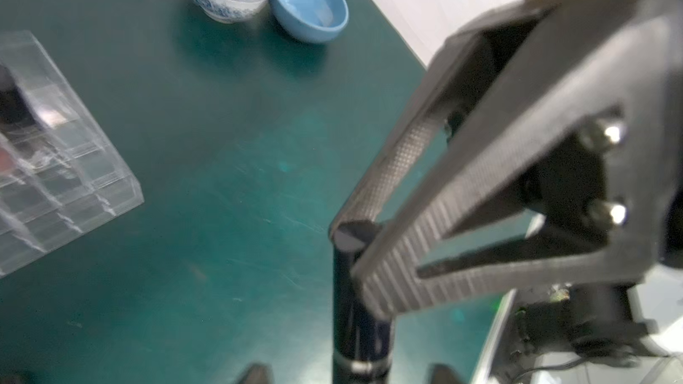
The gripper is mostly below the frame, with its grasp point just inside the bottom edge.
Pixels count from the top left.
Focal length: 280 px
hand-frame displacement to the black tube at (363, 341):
right: 0.004m, up: 0.017m and forward: 0.000m
